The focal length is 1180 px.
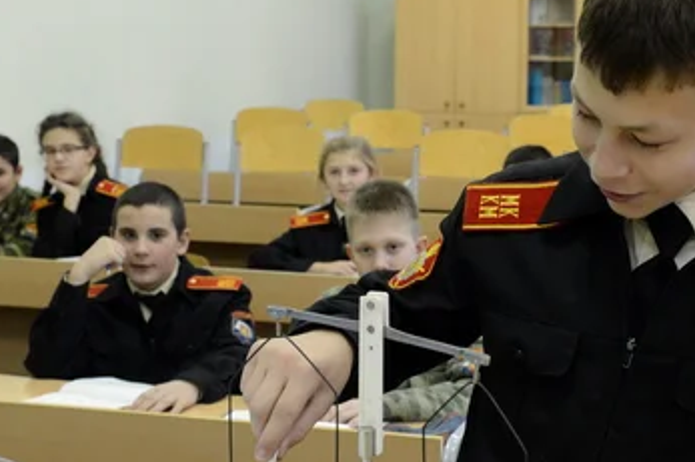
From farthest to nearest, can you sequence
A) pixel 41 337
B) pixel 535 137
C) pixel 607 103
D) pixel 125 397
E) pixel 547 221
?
pixel 535 137, pixel 41 337, pixel 125 397, pixel 547 221, pixel 607 103

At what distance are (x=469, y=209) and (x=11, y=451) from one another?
35.3 inches

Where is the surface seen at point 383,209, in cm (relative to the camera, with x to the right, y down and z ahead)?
(9, -6, 301)

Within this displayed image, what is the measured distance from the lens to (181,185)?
227 inches

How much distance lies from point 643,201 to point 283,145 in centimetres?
508

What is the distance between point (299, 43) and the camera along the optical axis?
8490 millimetres

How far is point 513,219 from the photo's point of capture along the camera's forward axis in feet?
3.98

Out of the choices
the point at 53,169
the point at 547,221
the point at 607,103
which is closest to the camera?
the point at 607,103

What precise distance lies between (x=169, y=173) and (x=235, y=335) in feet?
9.83

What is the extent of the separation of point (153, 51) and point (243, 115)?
2.38 ft

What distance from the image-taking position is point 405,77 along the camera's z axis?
907 centimetres

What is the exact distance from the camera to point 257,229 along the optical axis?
470 cm

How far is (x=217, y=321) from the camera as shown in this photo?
9.47 ft

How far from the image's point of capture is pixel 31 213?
454cm

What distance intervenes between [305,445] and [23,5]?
3.98 meters

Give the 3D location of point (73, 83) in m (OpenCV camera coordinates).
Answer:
(-1.29, -0.69, 5.62)

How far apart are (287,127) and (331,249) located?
6.21ft

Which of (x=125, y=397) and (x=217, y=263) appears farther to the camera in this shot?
(x=217, y=263)

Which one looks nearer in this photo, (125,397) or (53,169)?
(125,397)

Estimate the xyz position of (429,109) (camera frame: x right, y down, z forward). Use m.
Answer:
(0.63, -0.94, 9.07)

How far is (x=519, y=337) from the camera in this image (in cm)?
117

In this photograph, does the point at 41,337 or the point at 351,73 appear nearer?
the point at 41,337

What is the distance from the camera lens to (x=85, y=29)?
5.71 meters
